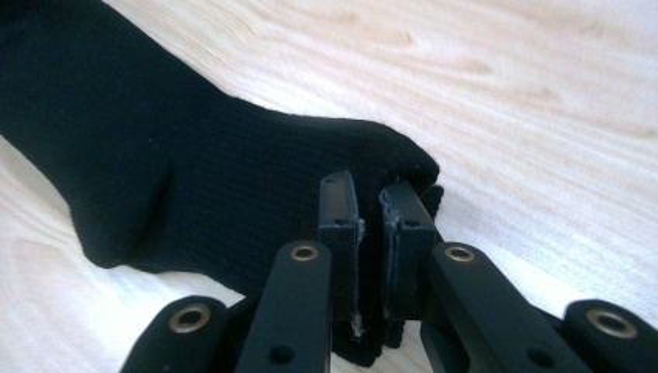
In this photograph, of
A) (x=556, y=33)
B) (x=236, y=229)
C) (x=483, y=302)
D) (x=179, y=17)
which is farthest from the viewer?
(x=179, y=17)

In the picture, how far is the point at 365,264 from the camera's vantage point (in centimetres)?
8.5

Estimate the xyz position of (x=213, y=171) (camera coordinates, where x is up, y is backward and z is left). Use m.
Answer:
(0.007, -0.154, 0.053)

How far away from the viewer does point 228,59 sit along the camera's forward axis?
0.217 metres

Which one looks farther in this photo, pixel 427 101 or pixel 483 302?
pixel 427 101

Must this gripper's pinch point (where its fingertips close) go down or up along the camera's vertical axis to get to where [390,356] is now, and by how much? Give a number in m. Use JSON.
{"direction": "down", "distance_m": 0.060}

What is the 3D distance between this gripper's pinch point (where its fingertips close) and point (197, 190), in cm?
7.8

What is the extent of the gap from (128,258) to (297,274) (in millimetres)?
122

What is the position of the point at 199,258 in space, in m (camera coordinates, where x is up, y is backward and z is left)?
(-0.029, -0.136, 0.052)

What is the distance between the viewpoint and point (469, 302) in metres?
0.058

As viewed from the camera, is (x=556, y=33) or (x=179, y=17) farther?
(x=179, y=17)

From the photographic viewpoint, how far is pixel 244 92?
203mm

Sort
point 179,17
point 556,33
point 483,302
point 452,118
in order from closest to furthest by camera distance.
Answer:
point 483,302 → point 452,118 → point 556,33 → point 179,17

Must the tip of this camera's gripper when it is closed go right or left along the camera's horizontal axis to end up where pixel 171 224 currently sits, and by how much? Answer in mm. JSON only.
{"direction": "left", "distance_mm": 77}

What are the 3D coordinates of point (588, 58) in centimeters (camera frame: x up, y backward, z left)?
(7.3, -19.1, -14.9)

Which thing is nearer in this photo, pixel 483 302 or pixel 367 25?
pixel 483 302

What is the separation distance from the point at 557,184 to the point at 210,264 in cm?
16.1

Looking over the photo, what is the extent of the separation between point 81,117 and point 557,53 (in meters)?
0.271

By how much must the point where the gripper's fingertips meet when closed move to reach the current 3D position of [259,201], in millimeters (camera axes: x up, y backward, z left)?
(0, -24, 36)

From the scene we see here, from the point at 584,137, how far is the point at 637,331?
0.484ft

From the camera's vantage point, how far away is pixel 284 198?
13.2 cm

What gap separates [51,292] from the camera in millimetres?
157

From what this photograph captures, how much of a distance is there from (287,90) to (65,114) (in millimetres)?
122

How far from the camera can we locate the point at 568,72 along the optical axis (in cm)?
18.8

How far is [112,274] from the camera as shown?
0.521 ft

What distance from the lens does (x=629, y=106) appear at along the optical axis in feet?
0.571

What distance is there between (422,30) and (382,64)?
0.127ft
